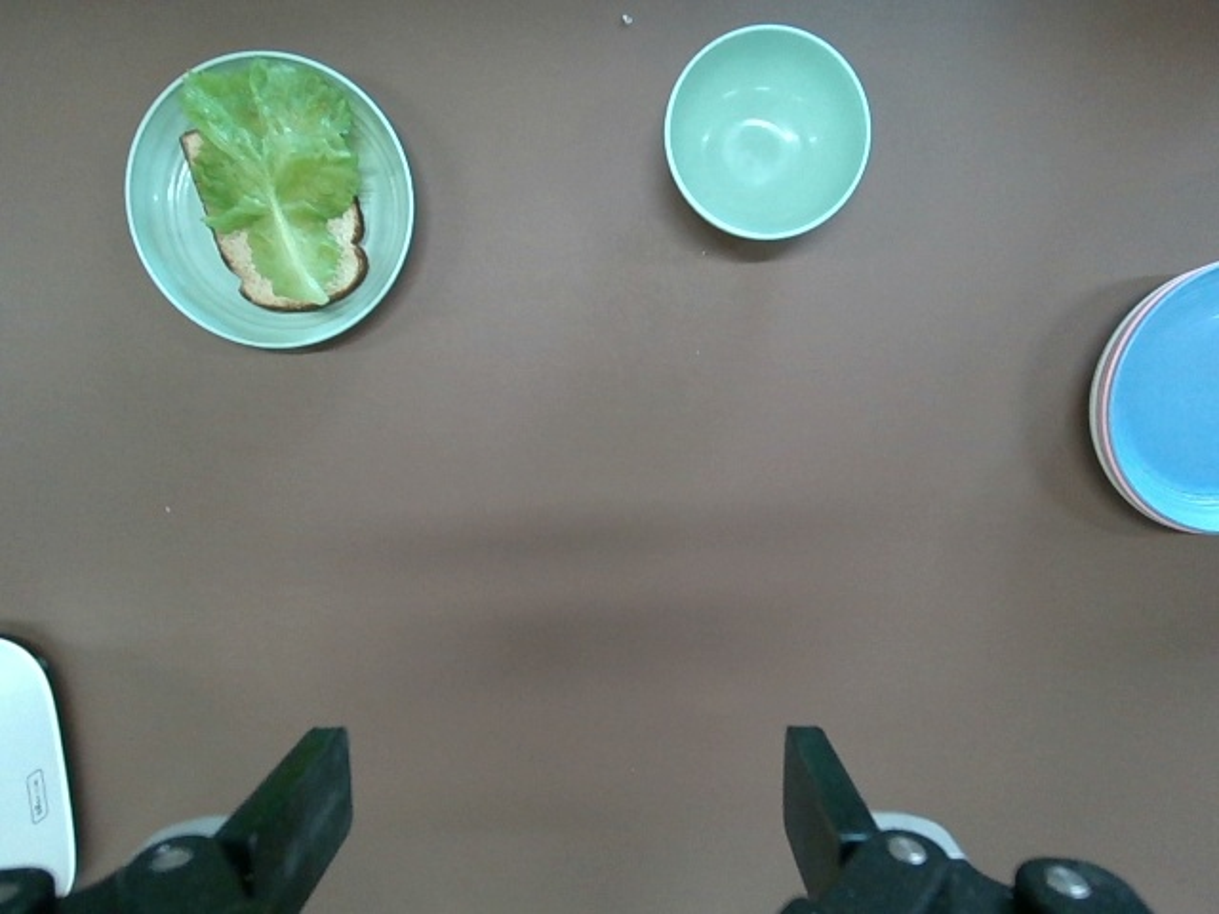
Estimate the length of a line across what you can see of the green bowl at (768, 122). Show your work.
True size ~ 13.3 cm
Edge pixels: (665, 132), (869, 132)
Size in pixels = 869 - 665 = 204 px
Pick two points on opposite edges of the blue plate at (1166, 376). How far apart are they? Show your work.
True size ~ 15.5 cm
Edge pixels: (1163, 299), (1163, 515)
Size in pixels = 515 - 299 = 216 px
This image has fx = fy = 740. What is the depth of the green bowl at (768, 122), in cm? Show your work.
Depth = focal length * true size / size in pixels = 740 * 13.3 / 204 = 48.2 cm
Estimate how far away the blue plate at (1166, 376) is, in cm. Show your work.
Depth = focal length * true size / size in pixels = 740 * 15.5 / 216 = 53.1 cm
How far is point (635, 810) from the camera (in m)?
0.59
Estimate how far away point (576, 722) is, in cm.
57.9
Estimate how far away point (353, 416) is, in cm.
55.0
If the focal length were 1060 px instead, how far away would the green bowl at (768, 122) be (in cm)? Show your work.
Depth = focal length * true size / size in pixels = 1060 * 13.3 / 204 = 69.1 cm
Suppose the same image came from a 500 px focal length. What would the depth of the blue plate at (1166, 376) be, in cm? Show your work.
Depth = focal length * true size / size in pixels = 500 * 15.5 / 216 = 35.9 cm
